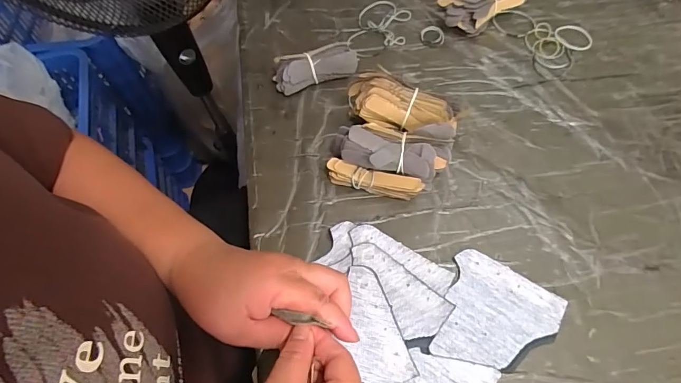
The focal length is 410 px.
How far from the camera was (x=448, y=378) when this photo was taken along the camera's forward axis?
350 mm

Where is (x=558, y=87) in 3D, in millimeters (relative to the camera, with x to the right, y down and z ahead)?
(269, -129, 509)

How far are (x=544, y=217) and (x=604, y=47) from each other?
0.924 feet

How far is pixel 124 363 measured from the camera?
243 mm

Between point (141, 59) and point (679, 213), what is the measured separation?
0.915 metres

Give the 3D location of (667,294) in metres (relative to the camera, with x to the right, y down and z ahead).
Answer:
(0.305, 0.096, 0.386)

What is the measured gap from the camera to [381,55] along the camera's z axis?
1.755 ft

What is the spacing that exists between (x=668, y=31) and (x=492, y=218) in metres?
0.401

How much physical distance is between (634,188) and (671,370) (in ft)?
0.600

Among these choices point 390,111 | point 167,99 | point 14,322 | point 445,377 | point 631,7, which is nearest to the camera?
point 14,322

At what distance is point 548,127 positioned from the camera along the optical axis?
19.00 inches

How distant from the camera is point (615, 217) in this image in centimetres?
42.5

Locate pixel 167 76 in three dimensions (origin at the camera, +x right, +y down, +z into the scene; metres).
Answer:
(-0.398, -0.264, 0.948)

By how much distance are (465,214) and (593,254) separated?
12.7cm

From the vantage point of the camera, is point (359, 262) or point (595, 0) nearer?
point (359, 262)

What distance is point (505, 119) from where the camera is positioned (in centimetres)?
48.9

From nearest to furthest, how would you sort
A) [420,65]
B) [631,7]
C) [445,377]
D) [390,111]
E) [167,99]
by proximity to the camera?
[445,377], [390,111], [420,65], [631,7], [167,99]

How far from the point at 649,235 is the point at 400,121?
0.275m

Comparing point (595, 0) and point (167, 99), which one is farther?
point (167, 99)

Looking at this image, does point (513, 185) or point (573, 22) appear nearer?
point (513, 185)

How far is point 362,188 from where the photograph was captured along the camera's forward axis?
434 mm

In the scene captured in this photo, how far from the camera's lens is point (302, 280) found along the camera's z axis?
29.1 cm

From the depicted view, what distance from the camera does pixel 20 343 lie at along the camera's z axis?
7.99 inches
